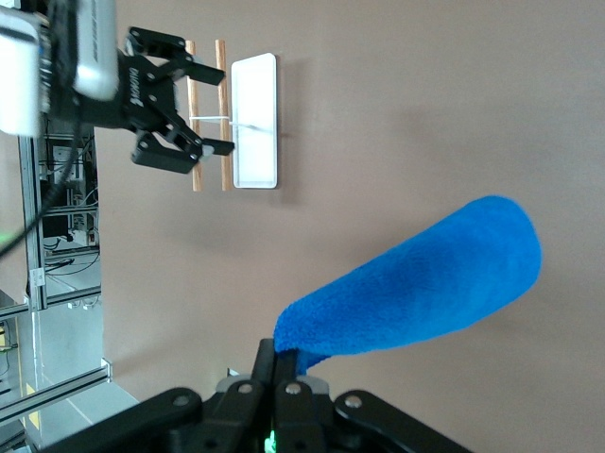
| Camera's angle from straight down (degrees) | 37 |
